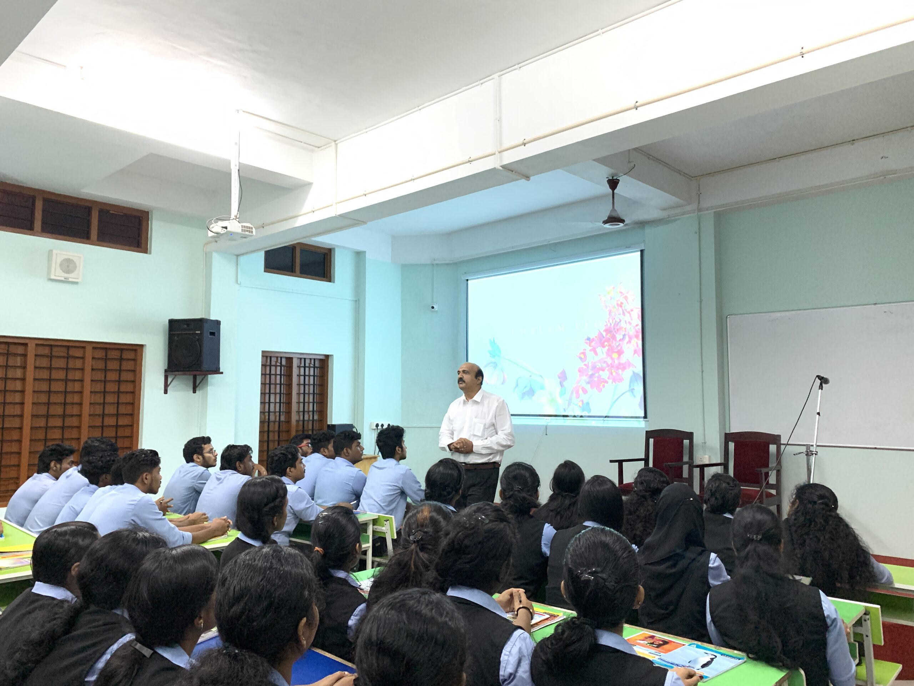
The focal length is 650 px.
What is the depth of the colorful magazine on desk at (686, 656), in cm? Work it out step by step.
Edge pixels: (626, 631), (744, 662)
True size ≈ 36.1 cm
Size in pixels = √((744 - 626)² + (662 - 631)²) = 122 px
Depth = focal length · true size / size in pixels = 650 · 36.1 / 122 = 192.3 cm
